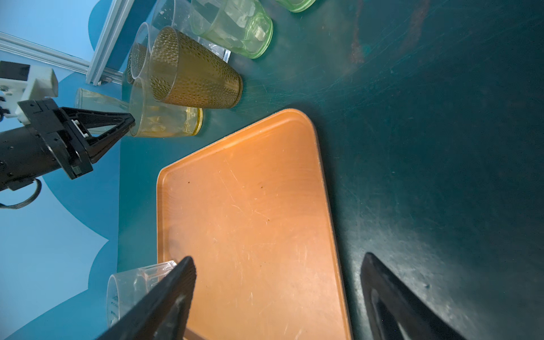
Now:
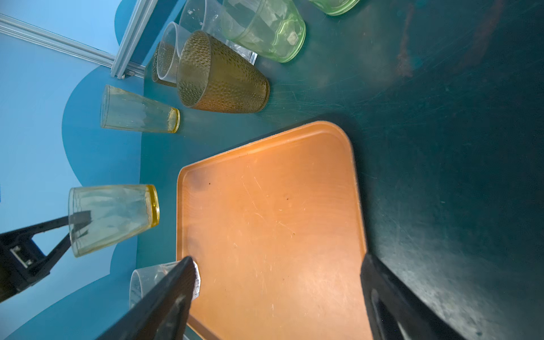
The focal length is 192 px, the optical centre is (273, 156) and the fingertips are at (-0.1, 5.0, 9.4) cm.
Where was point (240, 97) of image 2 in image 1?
[212, 91]
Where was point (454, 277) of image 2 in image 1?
[406, 239]
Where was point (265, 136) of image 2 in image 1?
[239, 129]
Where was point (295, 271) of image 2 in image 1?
[270, 255]
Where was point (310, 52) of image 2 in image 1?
[278, 48]
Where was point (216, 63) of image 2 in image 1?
[184, 56]
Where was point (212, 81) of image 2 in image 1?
[181, 74]
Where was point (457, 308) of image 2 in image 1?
[409, 267]
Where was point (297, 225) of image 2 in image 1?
[271, 211]
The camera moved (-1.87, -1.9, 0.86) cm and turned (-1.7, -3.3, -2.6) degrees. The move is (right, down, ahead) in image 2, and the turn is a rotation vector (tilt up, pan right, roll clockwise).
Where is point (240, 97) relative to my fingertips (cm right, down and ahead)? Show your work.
Match in image 1: (212, 91)
Lens distortion: small
Without the rotation = (212, 91) rotated by (1.7, 3.3, 2.6) degrees = (226, 83)
Disparity in x = 226 - 240 = -14 px
Pixels from centre = 226 - 273 = -47 px
Depth = (focal length * move right - pixels from centre * move ahead) / disparity = (192 * (-1.87) - (-47) * 0.86) / (-14) = (-359.04 - (-40.42)) / (-14) = -318.62 / (-14) = 22.8 cm
Right of the camera ~ -3.9 cm
Down from the camera ~ -6.5 cm
Offset = (right, down, depth) - fingertips = (-3.9, -6.5, 22.8) - (-0.1, 5.0, 9.4) = (-3.8, -11.5, 13.4) cm
If I closed now, would that point be between the fingertips? no
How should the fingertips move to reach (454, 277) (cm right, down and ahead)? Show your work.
Match in image 1: (406, 239)
Lens distortion: small
Without the rotation = (406, 239) rotated by (1.7, 3.3, 2.6) degrees = (417, 242)
Disparity in x = 417 - 454 = -37 px
Pixels from centre = 417 - 273 = 144 px
Depth = (focal length * move right - pixels from centre * move ahead) / disparity = (192 * (-1.87) - 144 * 0.86) / (-37) = (-359.04 - 123.84) / (-37) = -482.88 / (-37) = 13.1 cm
Right of the camera ~ 12.4 cm
Down from the camera ~ 7.8 cm
Offset = (right, down, depth) - fingertips = (12.4, 7.8, 13.1) - (-0.1, 5.0, 9.4) = (12.5, 2.8, 3.7) cm
If I closed now, would that point be between the fingertips? no
